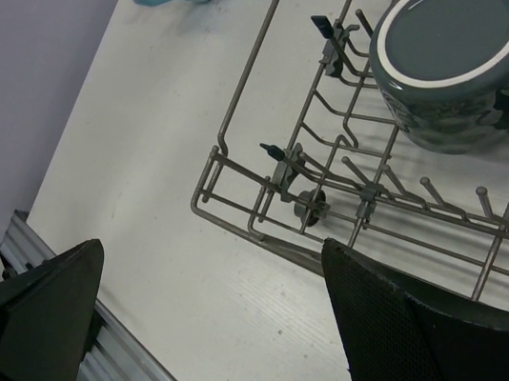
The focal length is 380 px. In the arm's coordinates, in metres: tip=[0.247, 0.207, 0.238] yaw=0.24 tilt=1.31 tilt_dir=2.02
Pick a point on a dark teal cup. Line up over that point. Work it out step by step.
Dark teal cup: at (444, 47)
Going straight down, the gripper lands at: (287, 262)
Error right in the picture ≈ 0.090 m
Error up in the picture ≈ 0.109 m
Picture right, in the arm's axes = (cos(yaw), sin(yaw)) = (cos(0.24), sin(0.24)) = (0.971, 0.238)
Picture up, in the arm's axes = (-sin(yaw), cos(yaw)) = (-0.238, 0.971)
Move = error right * picture right + error up * picture up = 0.090 * (0.971, 0.238) + 0.109 * (-0.238, 0.971) = (0.061, 0.127) m
New position = tip + move = (0.247, 0.207) + (0.061, 0.127) = (0.308, 0.334) m
Length of the move = sqrt(0.061^2 + 0.127^2) = 0.141 m
Already lined up (within 0.02 m)? 0.141 >= 0.02, so no
